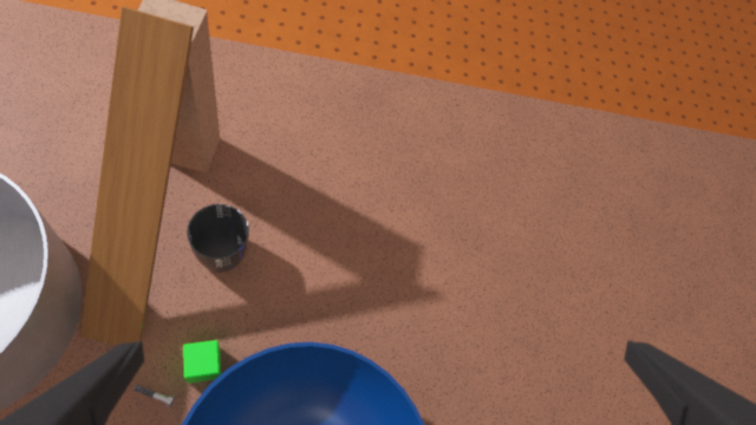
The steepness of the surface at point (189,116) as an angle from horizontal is 90°.
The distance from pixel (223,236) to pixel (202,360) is 11.1 centimetres.
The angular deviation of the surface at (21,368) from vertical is 1°.
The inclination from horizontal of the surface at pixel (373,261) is 0°.
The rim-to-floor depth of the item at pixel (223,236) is 4.0 centimetres.
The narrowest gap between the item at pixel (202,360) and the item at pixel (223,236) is 5.9 centimetres.
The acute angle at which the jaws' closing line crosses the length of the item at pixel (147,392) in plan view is 20°.
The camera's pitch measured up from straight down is 28°.
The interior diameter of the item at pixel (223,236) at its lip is 4.5 centimetres.
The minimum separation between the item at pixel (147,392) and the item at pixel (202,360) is 1.3 centimetres.
